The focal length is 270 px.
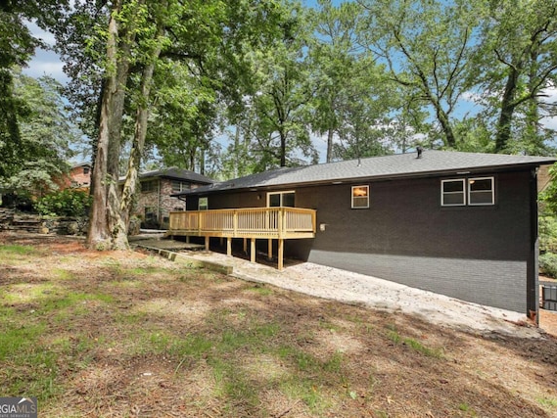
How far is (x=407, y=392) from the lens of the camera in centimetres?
261

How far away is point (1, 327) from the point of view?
314 cm

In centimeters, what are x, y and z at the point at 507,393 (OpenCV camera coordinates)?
(249, 199, 285)

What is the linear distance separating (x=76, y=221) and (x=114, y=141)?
6486 mm

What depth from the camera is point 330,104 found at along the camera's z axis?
803 inches

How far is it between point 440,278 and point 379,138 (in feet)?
61.9

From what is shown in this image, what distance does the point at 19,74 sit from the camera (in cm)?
2232

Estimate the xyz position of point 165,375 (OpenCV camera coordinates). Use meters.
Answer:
(-1.02, 1.52, 2.52)

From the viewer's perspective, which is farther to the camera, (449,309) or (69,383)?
(449,309)

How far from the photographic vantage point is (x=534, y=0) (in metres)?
13.6

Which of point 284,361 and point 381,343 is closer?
point 284,361

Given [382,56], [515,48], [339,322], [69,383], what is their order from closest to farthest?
[69,383] < [339,322] < [515,48] < [382,56]

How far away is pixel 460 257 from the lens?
338 inches

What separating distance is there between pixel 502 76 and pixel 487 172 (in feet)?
42.4

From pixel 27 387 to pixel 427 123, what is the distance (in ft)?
76.5

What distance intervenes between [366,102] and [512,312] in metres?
18.9

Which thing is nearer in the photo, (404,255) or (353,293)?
(353,293)

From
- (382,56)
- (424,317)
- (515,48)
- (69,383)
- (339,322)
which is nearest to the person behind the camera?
(69,383)

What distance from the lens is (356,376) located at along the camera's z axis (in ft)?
9.22

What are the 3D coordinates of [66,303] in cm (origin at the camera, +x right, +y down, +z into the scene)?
(-307, 138, 405)

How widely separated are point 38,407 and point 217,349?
4.96 ft

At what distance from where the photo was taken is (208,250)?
500 inches

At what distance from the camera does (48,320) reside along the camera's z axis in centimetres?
344
